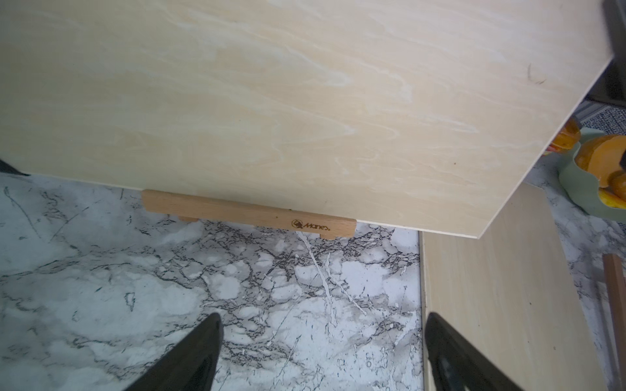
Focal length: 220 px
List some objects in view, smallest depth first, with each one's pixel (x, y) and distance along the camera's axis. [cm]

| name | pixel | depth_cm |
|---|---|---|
| light wooden board | [428, 115] | 15.3 |
| light wooden board | [510, 291] | 32.5 |

